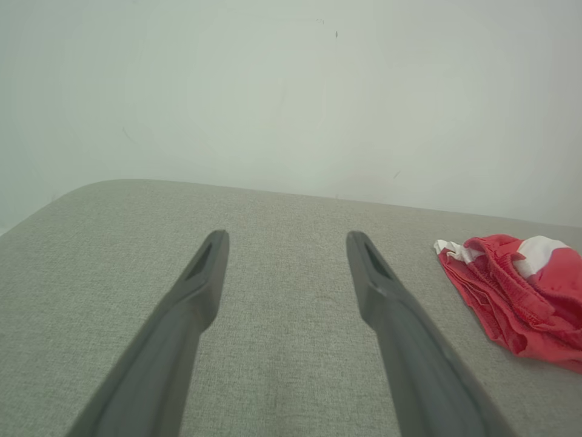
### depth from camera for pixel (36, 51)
0.507 metres

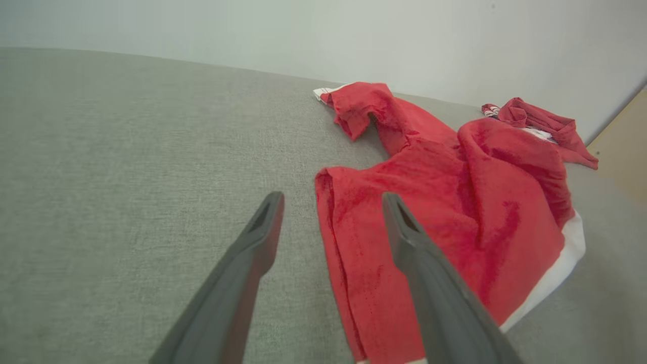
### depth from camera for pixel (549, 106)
0.843 metres

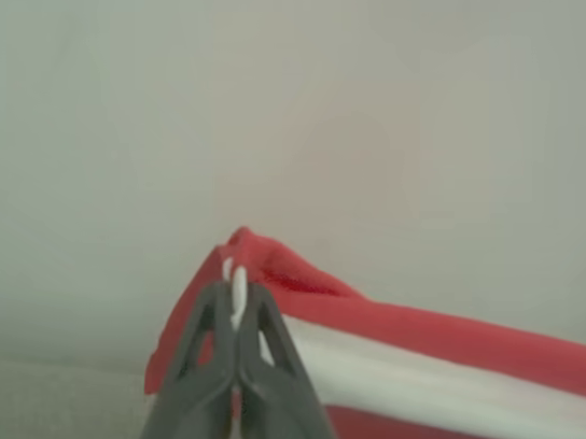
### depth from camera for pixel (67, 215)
0.356 metres

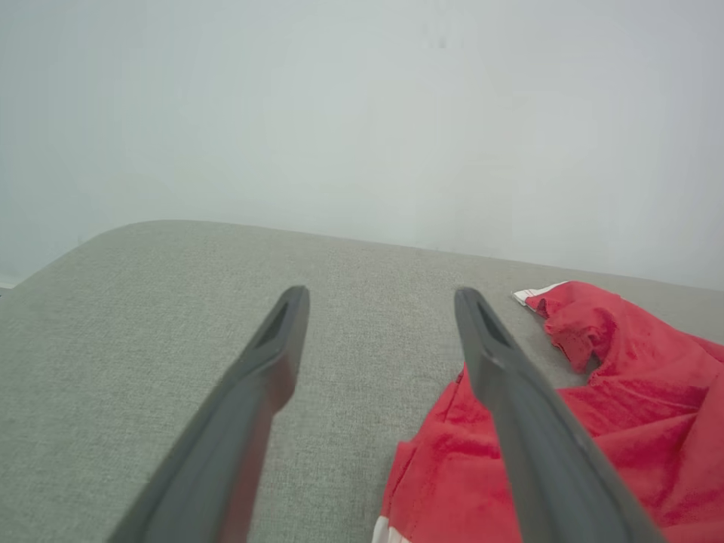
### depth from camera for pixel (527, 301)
0.350 metres

